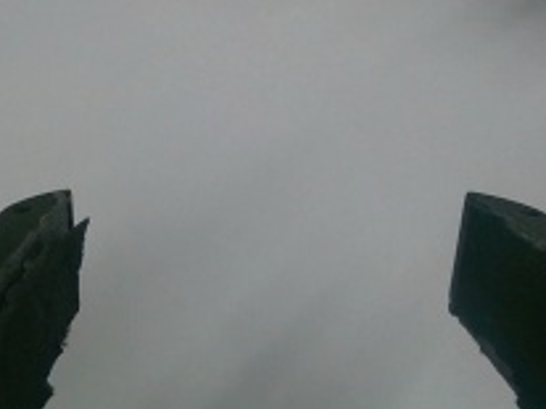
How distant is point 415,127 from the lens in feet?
0.821

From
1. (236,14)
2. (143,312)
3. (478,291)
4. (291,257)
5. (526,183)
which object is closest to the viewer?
(478,291)

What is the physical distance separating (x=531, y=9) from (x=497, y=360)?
0.891 feet

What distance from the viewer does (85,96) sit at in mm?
234

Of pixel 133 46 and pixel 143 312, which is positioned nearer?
pixel 143 312

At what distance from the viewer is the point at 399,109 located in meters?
0.255

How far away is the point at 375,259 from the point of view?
21.0 centimetres

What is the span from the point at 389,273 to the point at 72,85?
0.149m

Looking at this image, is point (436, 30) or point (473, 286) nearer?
point (473, 286)

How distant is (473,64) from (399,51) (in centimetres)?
3.5

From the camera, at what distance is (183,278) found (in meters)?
0.193

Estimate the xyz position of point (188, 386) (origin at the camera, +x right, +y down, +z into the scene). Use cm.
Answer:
(-2.6, 5.5, 17.3)

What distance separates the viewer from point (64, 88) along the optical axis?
0.772ft

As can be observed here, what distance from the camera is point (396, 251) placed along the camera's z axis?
0.213 metres

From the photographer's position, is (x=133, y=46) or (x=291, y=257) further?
(x=133, y=46)

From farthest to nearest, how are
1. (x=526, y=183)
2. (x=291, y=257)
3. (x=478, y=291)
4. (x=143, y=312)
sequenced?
(x=526, y=183) → (x=291, y=257) → (x=143, y=312) → (x=478, y=291)

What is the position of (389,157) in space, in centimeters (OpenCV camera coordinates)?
(4.6, -1.9, 23.8)

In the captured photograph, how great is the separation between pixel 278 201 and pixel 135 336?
0.073 meters

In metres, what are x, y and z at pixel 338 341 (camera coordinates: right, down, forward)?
(0.021, 0.044, 0.189)

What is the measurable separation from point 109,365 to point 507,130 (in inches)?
7.53

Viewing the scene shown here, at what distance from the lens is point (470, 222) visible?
3.89 inches

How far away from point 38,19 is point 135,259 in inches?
5.44

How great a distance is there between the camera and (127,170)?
8.49 inches
